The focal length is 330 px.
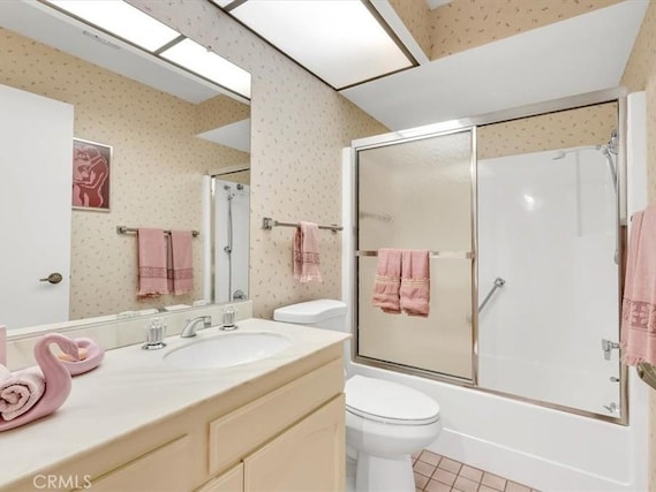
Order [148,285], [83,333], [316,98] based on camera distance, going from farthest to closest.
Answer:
[316,98], [148,285], [83,333]

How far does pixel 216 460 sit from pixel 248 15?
168cm

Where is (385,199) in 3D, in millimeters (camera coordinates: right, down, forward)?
(384, -306, 2193)

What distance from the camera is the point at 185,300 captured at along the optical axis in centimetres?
130

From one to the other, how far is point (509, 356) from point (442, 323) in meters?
0.66

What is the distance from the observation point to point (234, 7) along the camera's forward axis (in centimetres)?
143

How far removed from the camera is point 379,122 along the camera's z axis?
2.64 m

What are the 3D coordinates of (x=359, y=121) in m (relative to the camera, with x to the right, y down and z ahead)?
(0.23, -0.90, 2.40)

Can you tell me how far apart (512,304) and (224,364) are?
215 centimetres

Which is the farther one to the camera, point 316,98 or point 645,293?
point 316,98

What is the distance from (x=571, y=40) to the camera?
5.32 feet

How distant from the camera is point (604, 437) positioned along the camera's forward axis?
1.42 metres

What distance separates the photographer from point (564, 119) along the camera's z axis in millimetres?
2340

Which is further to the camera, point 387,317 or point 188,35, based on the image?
point 387,317

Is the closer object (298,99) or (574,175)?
(298,99)

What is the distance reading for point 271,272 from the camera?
1700mm

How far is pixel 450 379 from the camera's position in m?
1.82

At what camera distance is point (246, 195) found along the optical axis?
61.0 inches

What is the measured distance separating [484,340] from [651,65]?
1.87 meters

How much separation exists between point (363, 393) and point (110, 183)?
1.33m

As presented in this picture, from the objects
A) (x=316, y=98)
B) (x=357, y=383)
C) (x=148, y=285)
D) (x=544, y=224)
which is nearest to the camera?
(x=148, y=285)

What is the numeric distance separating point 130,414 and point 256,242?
1.05m

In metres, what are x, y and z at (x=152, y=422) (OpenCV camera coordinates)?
(-0.31, 0.32, 0.60)
